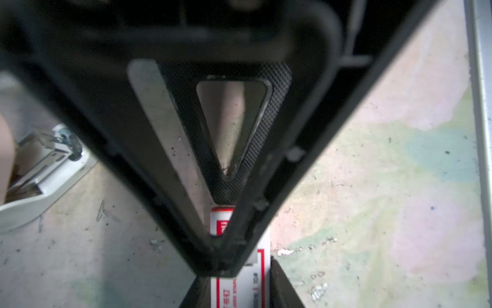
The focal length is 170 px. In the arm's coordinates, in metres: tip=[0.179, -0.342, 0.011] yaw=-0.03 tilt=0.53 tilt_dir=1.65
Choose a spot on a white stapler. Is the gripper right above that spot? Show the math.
White stapler: pixel (53, 181)
Where the gripper would land: (237, 268)
Gap right in the image ≈ -0.102 m
Gap up in the image ≈ 0.045 m
Image right, in the arm's axes = (cos(yaw), sin(yaw)) = (cos(-0.03), sin(-0.03)) = (1.000, -0.030)
Image up, in the arm's axes = (-sin(yaw), cos(yaw)) = (0.030, 1.000)
Move = gap right × image right + gap up × image up = -0.102 × (1.000, -0.030) + 0.045 × (0.030, 1.000) = (-0.101, 0.048) m
Goal = tip + move = (0.179, -0.342) + (-0.101, 0.048) = (0.078, -0.294) m
Distance to move = √((-0.101)² + 0.048²) = 0.112 m
Lined up (within 0.02 m)? 0.112 ≥ 0.02, so no
